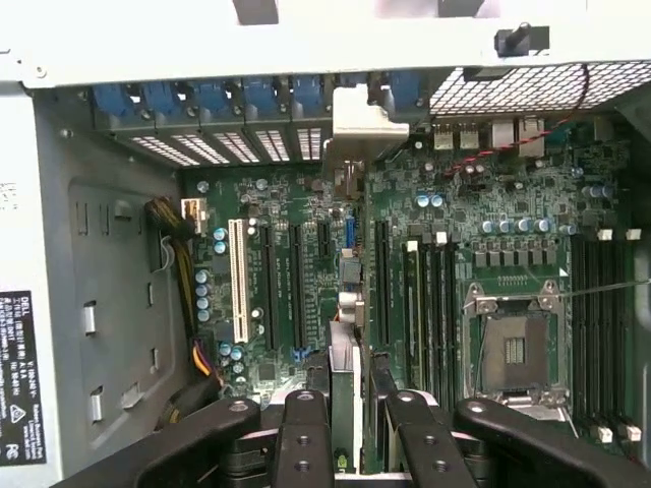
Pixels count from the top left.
Comparing point 423,20 with the motherboard at 294,219, the object at greater depth is the motherboard at 294,219.
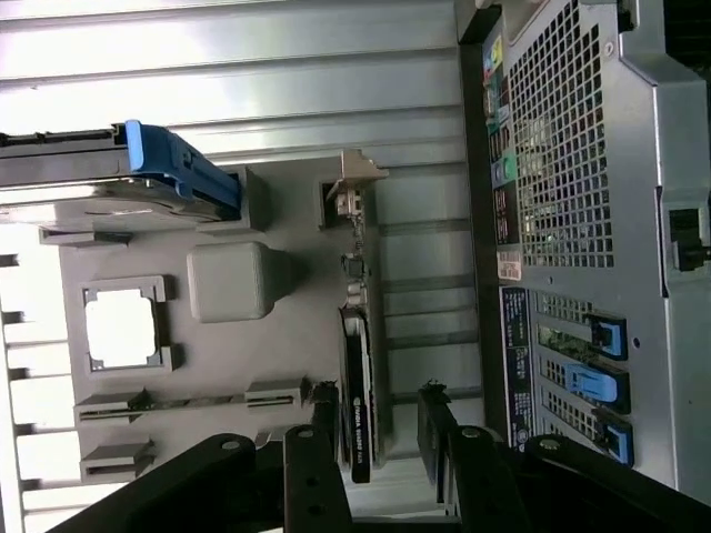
Comparing the gpu at 358,366 with point 373,27, the object at greater depth is point 373,27.
